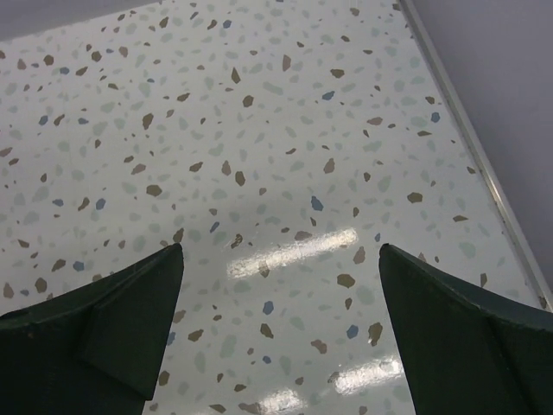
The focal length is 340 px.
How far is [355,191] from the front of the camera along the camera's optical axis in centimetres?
42.9

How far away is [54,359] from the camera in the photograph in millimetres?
66

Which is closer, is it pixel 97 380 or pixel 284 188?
pixel 97 380

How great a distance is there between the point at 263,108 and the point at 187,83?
115 mm

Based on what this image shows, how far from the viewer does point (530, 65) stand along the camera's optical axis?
37.7 centimetres

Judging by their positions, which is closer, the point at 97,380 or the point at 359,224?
the point at 97,380

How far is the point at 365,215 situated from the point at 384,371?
179 millimetres

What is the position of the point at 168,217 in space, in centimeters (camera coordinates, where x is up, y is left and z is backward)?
(-0.6, 14.6, -42.9)

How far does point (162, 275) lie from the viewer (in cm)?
12.5

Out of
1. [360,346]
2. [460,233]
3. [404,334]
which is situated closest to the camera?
[404,334]

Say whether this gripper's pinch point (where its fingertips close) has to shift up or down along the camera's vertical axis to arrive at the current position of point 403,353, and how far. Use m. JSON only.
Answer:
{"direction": "down", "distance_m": 0.032}

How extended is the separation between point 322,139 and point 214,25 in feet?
0.80

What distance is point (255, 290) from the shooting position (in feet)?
1.32

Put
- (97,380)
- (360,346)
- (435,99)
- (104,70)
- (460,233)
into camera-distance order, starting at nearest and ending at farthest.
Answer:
1. (97,380)
2. (360,346)
3. (460,233)
4. (435,99)
5. (104,70)

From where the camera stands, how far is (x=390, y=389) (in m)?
0.37

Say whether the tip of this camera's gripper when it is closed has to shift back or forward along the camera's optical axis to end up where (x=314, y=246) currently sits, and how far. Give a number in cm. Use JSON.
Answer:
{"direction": "forward", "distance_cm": 26.4}

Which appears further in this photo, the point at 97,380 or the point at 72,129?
the point at 72,129

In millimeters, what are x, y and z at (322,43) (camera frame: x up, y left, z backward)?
(243, -57, -486)

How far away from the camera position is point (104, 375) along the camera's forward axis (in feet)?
0.28

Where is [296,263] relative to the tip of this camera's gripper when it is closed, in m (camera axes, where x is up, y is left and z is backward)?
(-0.043, -0.017, -0.259)

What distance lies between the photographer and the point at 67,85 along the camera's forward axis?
484 mm

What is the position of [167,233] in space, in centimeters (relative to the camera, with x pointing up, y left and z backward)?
(-2.6, 14.5, -42.3)

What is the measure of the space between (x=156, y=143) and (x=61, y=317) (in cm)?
42.0

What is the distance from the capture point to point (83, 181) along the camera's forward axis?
0.45m

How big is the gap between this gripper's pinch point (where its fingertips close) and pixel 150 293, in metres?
0.06

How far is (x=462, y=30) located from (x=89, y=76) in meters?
0.53

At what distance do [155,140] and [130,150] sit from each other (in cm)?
3.6
